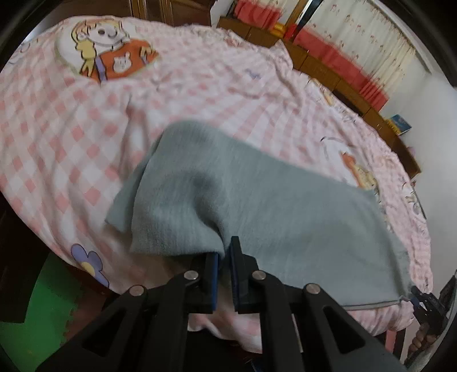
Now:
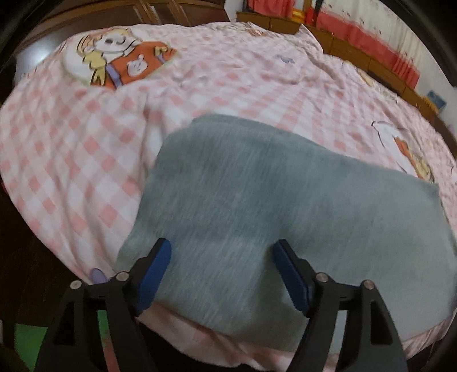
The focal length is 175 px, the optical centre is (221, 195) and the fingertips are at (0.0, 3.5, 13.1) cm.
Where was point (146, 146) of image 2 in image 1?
[130, 142]
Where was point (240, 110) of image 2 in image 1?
[206, 120]
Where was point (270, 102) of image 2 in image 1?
[231, 114]
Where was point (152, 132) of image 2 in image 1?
[135, 130]
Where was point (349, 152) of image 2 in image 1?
[291, 161]
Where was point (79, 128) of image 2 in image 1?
[65, 114]
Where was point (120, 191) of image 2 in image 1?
[103, 176]
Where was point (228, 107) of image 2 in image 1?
[196, 116]
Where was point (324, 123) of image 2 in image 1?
[275, 135]
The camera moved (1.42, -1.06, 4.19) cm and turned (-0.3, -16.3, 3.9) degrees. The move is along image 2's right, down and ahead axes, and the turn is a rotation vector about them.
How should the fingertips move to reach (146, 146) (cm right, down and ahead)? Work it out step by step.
Match in image 1: (130, 142)
Lens distortion: too large to triangulate
Depth by eye ≈ 13.8 cm
Right of the camera ≈ -6.5 cm
Down from the camera ≈ -4.2 cm
Offset = (right, down, depth) - fingertips = (-6.5, -4.2, 13.8) - (0.0, 3.5, 13.1) = (-6.5, -7.7, 0.7) cm
Would the fingertips close on that exact spot? no
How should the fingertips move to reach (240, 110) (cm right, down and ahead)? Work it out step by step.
Match in image 1: (206, 120)
Lens distortion: too large to triangulate
Depth by eye ≈ 16.1 cm
Right of the camera ≈ 2.0 cm
Down from the camera ≈ -8.5 cm
Offset = (right, down, depth) - fingertips = (2.0, -8.5, 16.1) - (0.0, 3.5, 13.1) = (2.0, -12.0, 3.0) cm
Would the fingertips close on that exact spot? no
